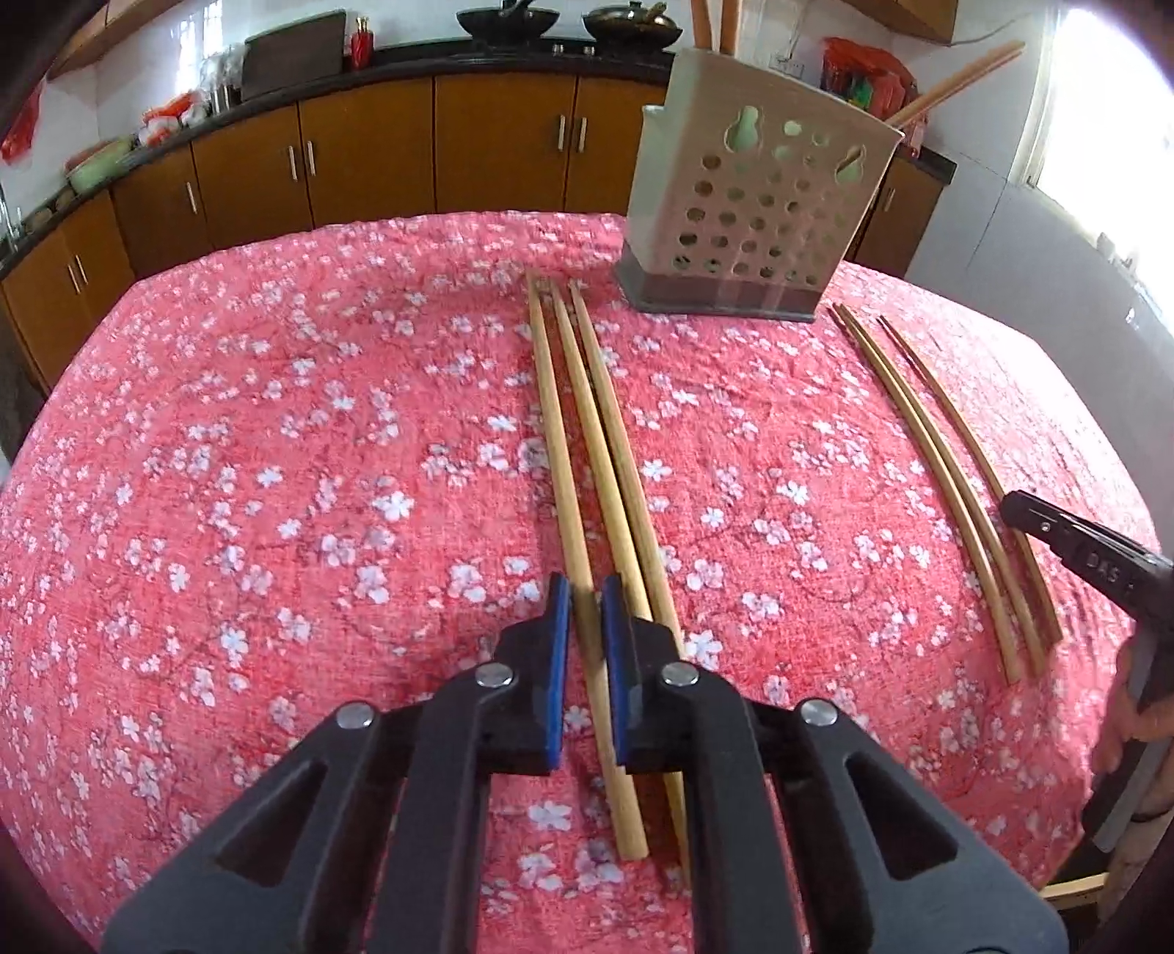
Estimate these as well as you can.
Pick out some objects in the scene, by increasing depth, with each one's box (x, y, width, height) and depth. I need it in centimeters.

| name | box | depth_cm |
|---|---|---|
| wooden chopstick | [526, 273, 122, 588] | 8.5 |
| wooden chopstick | [569, 280, 121, 601] | 13.2 |
| beige plastic utensil holder | [616, 48, 286, 273] | 17.2 |
| brown wooden cabinet | [299, 78, 137, 148] | 87.2 |
| brown wooden cabinet | [435, 73, 141, 139] | 96.1 |
| brown wooden cabinet | [565, 77, 101, 137] | 97.3 |
| brown wooden cabinet | [849, 157, 95, 121] | 134.7 |

